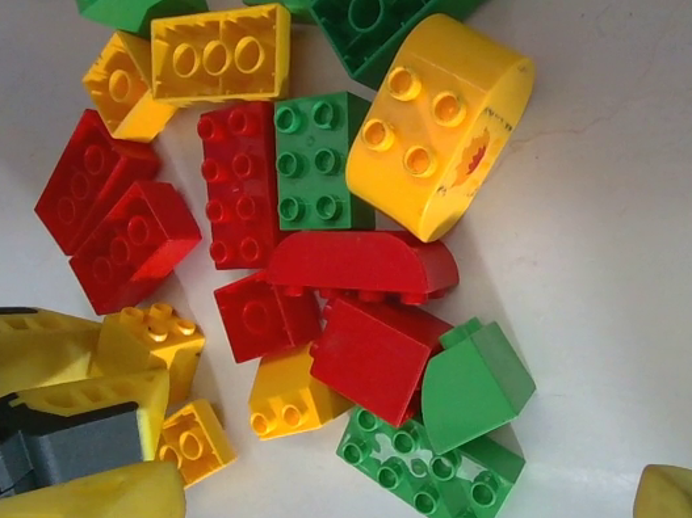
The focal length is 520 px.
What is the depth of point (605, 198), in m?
0.166
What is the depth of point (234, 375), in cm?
24.3
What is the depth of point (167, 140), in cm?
24.0
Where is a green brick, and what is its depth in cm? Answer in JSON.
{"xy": [460, 488], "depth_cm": 18.0}
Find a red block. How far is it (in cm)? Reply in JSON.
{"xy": [97, 165], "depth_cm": 23.6}
